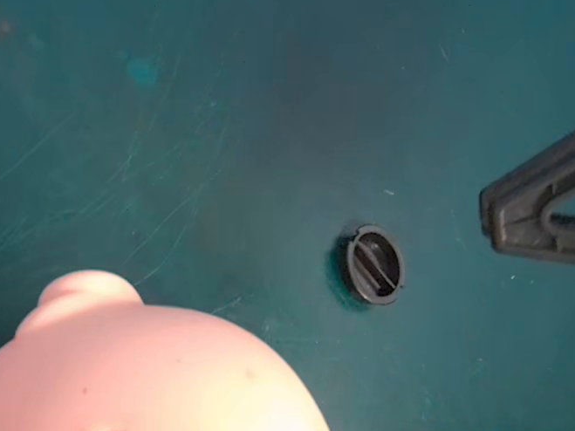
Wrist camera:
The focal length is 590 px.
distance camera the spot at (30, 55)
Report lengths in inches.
8.0 inches
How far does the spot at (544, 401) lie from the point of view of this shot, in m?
0.333 metres
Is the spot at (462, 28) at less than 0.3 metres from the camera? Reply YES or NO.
NO
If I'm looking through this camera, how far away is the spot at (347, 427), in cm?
24.8 centimetres
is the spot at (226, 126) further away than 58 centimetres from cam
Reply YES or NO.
NO
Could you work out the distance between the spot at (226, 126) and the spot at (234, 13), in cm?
5.0 centimetres
